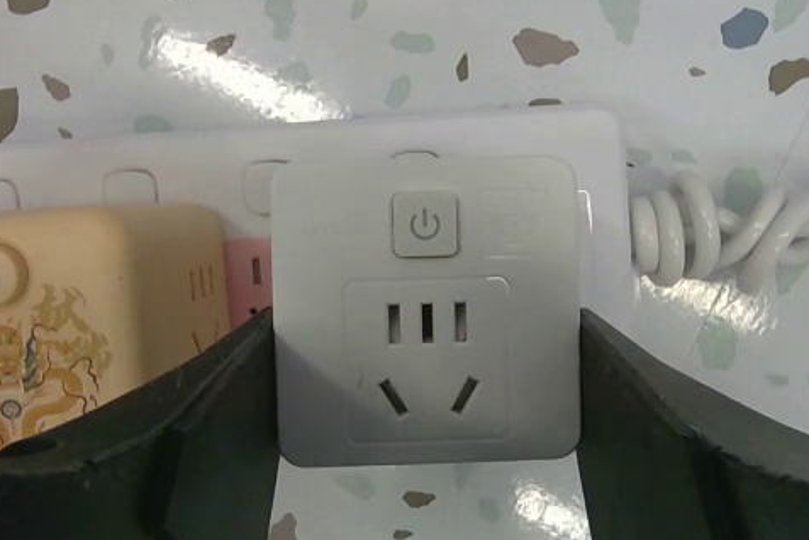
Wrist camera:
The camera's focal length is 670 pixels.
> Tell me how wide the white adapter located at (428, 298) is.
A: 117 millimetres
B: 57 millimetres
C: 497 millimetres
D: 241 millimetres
B: 57 millimetres
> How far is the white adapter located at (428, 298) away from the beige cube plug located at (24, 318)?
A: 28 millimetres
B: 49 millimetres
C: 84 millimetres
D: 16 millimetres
C: 84 millimetres
